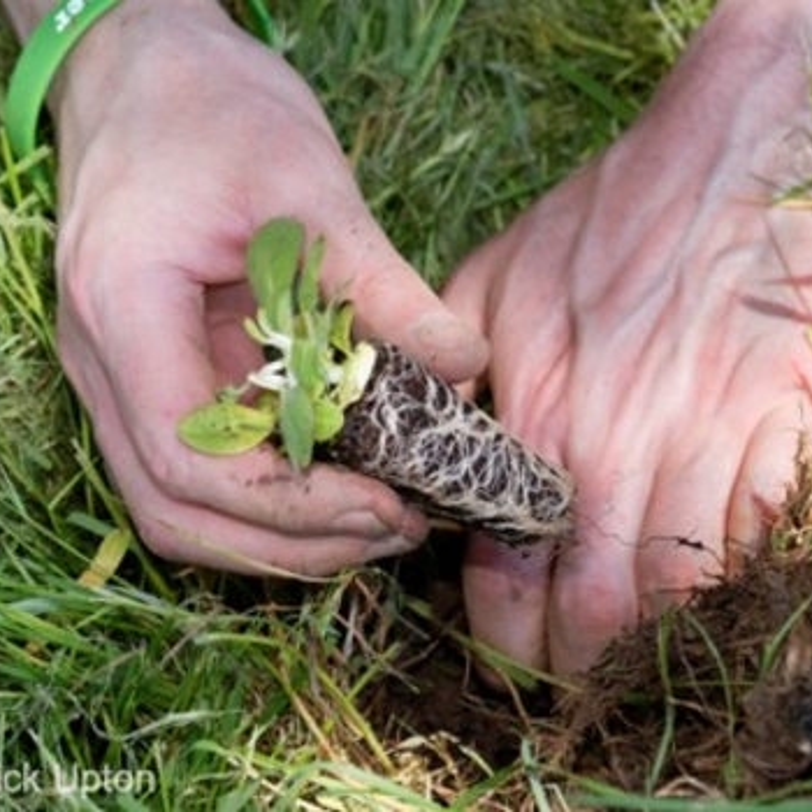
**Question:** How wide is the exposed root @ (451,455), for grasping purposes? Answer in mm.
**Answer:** Roughly 22 millimetres.

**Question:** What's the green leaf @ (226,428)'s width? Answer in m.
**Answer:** Roughly 0.009 metres.

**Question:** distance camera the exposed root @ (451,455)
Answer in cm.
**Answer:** Roughly 47.5 centimetres.

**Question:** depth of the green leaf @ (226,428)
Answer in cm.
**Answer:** Roughly 46.3 centimetres.

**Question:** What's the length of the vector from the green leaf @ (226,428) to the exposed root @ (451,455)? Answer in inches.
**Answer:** Roughly 1.8 inches.

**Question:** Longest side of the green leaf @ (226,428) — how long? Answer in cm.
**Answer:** Roughly 1.9 centimetres.

